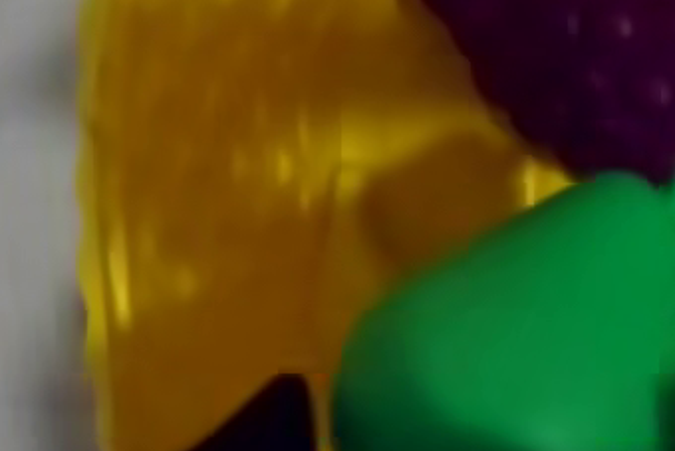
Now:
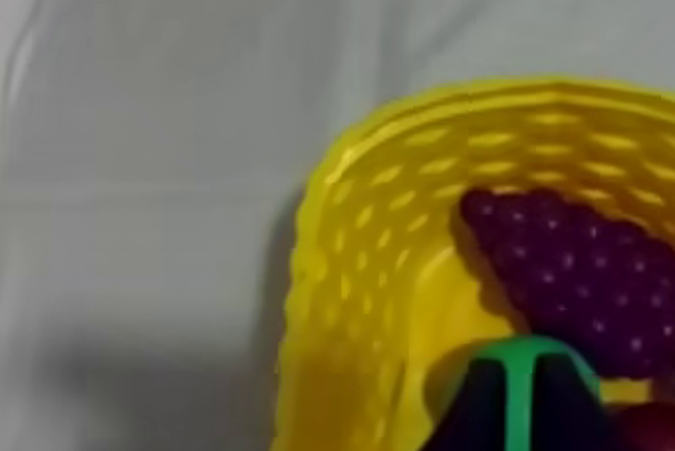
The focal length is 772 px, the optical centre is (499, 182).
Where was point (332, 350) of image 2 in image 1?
[191, 210]
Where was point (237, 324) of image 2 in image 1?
hidden
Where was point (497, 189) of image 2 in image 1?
out of view
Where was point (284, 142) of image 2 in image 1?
out of view
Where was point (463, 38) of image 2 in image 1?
out of view
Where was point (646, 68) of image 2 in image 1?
out of view
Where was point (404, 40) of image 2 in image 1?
out of view
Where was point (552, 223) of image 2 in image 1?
out of view
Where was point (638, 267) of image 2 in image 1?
out of view
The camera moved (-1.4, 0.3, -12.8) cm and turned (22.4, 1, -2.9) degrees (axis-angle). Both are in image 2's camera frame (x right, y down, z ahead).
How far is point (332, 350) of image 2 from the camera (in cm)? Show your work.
In image 1: (191, 210)
Lens distortion: too large to triangulate
Depth by eye ≈ 28.4 cm
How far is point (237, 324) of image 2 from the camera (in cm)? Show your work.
In image 1: hidden, so can't triangulate
Depth by eye ≈ 36.6 cm
